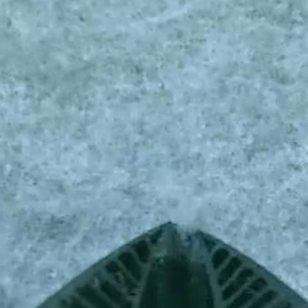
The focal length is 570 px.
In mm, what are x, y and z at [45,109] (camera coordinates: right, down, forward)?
(-27, -11, 149)

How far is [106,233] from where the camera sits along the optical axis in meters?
0.143

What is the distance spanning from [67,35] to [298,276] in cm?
8.5

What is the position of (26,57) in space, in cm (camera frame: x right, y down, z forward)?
(-3.3, -2.5, 15.2)

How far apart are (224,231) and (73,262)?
0.121ft

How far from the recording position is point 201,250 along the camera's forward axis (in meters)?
0.117

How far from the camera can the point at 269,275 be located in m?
0.107

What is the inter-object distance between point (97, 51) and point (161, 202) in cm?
4.3

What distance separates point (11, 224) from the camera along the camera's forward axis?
14.5 centimetres

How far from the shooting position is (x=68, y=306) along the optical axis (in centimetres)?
10.0

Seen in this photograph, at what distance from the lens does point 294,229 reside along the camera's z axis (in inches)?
5.56

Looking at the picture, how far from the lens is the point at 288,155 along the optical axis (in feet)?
0.474

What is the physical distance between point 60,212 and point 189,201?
3.1 cm

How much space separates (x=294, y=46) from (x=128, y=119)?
4.8 centimetres

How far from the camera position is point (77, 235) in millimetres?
143

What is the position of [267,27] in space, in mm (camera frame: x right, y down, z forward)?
(30, -34, 150)

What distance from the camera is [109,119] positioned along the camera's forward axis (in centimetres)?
14.8
